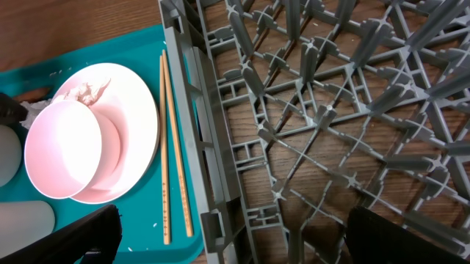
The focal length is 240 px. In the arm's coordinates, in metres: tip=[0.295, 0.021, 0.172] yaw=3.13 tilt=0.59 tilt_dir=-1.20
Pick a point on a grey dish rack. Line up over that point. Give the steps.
Grey dish rack: at (331, 110)
Going straight down, the gripper lands at: (270, 180)
Offset right in the picture ≈ 0.050 m
Offset up in the picture ≈ 0.058 m
Picture right, in the arm's axes = (cos(yaw), sin(yaw)) = (cos(3.13), sin(3.13)) = (-1.000, 0.012)
Picture up, in the arm's axes = (-sin(yaw), cos(yaw)) = (-0.012, -1.000)
Move = offset right × picture right + offset up × picture up = 0.050 × (-1.000, 0.012) + 0.058 × (-0.012, -1.000) = (-0.051, -0.057) m
Goal = tip + move = (0.295, 0.021) + (-0.051, -0.057) = (0.244, -0.036) m
Distance to move = √((-0.051)² + (-0.057)²) = 0.076 m
Lined up to begin with (within 0.02 m)? 0.076 ≥ 0.02, so no
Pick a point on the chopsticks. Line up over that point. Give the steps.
Chopsticks: at (165, 147)
Going straight down, the gripper lands at: (270, 180)
Offset right in the picture ≈ -0.132 m
Offset up in the picture ≈ 0.036 m
Picture right, in the arm's axes = (cos(yaw), sin(yaw)) = (cos(3.13), sin(3.13)) = (-1.000, 0.012)
Picture up, in the arm's axes = (-sin(yaw), cos(yaw)) = (-0.012, -1.000)
Move = offset right × picture right + offset up × picture up = -0.132 × (-1.000, 0.012) + 0.036 × (-0.012, -1.000) = (0.132, -0.038) m
Goal = tip + move = (0.295, 0.021) + (0.132, -0.038) = (0.427, -0.017) m
Distance to move = √(0.132² + (-0.038)²) = 0.137 m
Lined up to begin with (within 0.02 m)? 0.137 ≥ 0.02, so no
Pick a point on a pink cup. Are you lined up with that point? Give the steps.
Pink cup: at (62, 147)
Going straight down, the gripper lands at: (270, 180)
Offset right in the picture ≈ -0.296 m
Offset up in the picture ≈ 0.037 m
Picture right, in the arm's axes = (cos(yaw), sin(yaw)) = (cos(3.13), sin(3.13)) = (-1.000, 0.012)
Picture up, in the arm's axes = (-sin(yaw), cos(yaw)) = (-0.012, -1.000)
Move = offset right × picture right + offset up × picture up = -0.296 × (-1.000, 0.012) + 0.037 × (-0.012, -1.000) = (0.296, -0.041) m
Goal = tip + move = (0.295, 0.021) + (0.296, -0.041) = (0.591, -0.020) m
Distance to move = √(0.296² + (-0.041)²) = 0.299 m
Lined up (within 0.02 m)? 0.299 ≥ 0.02, so no
